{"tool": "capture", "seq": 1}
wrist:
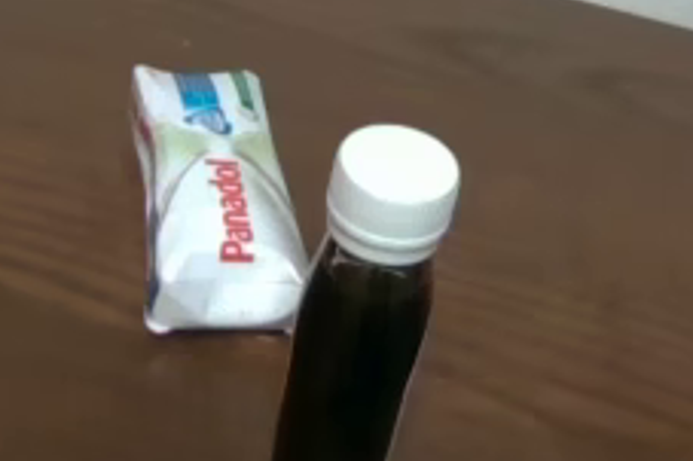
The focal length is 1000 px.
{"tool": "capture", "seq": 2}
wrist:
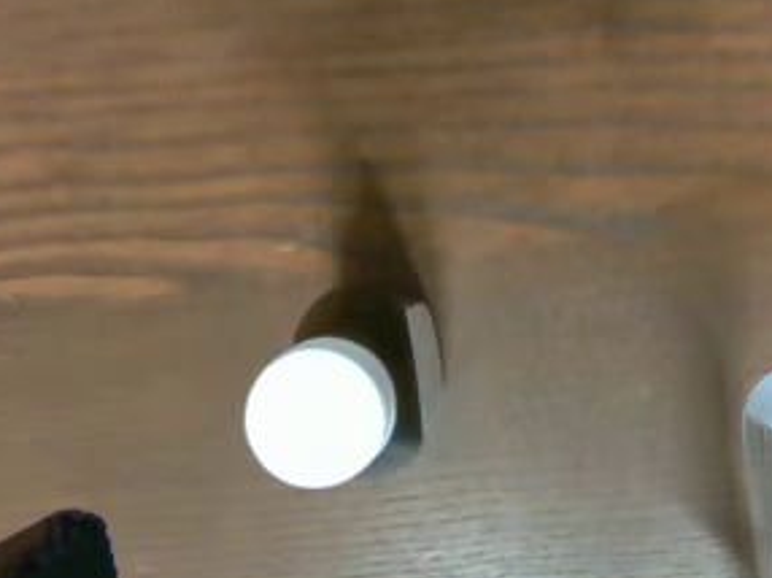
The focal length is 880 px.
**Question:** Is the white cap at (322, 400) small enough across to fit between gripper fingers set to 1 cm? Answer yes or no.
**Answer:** no

